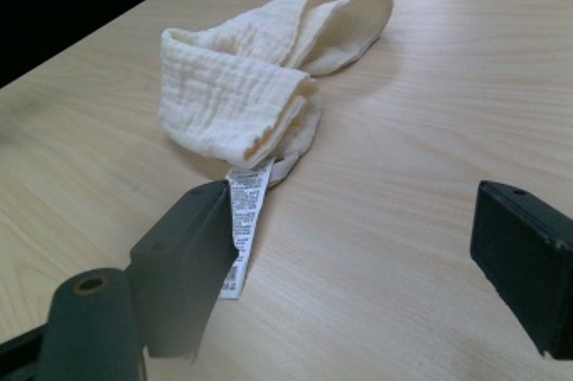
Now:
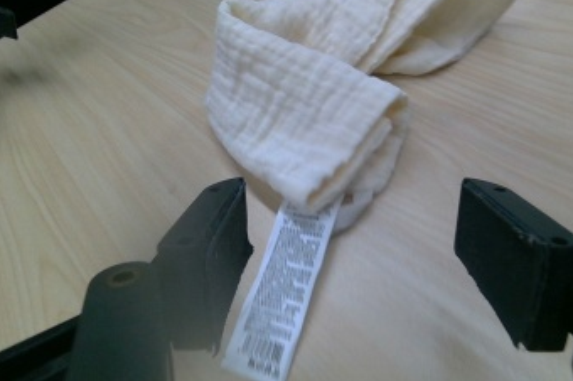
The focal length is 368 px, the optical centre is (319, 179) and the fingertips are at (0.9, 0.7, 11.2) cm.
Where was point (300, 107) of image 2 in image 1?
[233, 96]
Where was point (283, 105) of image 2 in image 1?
[220, 97]
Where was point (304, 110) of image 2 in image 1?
[236, 98]
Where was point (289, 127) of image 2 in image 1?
[226, 113]
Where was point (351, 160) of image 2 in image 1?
[276, 126]
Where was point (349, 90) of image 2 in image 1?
[268, 78]
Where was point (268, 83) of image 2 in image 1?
[207, 83]
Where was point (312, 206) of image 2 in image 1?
[249, 162]
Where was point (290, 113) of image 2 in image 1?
[226, 103]
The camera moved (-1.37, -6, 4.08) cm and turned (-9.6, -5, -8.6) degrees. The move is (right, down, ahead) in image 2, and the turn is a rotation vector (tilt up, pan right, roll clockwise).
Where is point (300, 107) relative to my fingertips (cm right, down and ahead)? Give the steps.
Same point in image 1: (233, 96)
Lens distortion: small
Corrected for the turn = (233, 96) rotated by (9.6, 5, 8.6) degrees = (281, 20)
Parallax in y = 20 - 107 = -87 px
Pixels from centre = 20 - 179 = -159 px
Depth = (focal length * move down - pixels from centre * move ahead) / parallax = (368 * (-6) - (-159) * 4.08) / (-87) = (-2208 - (-648.72)) / (-87) = -1559.28 / (-87) = 17.9 cm
Right of the camera = (x - centre x) * depth / focal length = (300 - 319) * 17.9 / 368 = -0.9 cm
Down from the camera = (y - centre y) * depth / focal length = (107 - 179) * 17.9 / 368 = -3.5 cm
From the fingertips = (right, down, depth) - fingertips = (-0.9, -3.5, 17.9) - (0.9, 0.7, 11.2) = (-1.8, -4.2, 6.7) cm
Between the fingers? no
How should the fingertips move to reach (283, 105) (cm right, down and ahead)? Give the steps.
Same point in image 1: (220, 97)
Lens distortion: small
Corrected for the turn = (220, 97) rotated by (9.6, 5, 8.6) degrees = (268, 19)
Parallax in y = 19 - 105 = -86 px
Pixels from centre = 19 - 179 = -160 px
Depth = (focal length * move down - pixels from centre * move ahead) / parallax = (368 * (-6) - (-160) * 4.08) / (-86) = (-2208 - (-652.8)) / (-86) = -1555.2 / (-86) = 18.1 cm
Right of the camera = (x - centre x) * depth / focal length = (283 - 319) * 18.1 / 368 = -1.8 cm
Down from the camera = (y - centre y) * depth / focal length = (105 - 179) * 18.1 / 368 = -3.6 cm
From the fingertips = (right, down, depth) - fingertips = (-1.8, -3.6, 18.1) - (0.9, 0.7, 11.2) = (-2.7, -4.3, 6.9) cm
Between the fingers? no
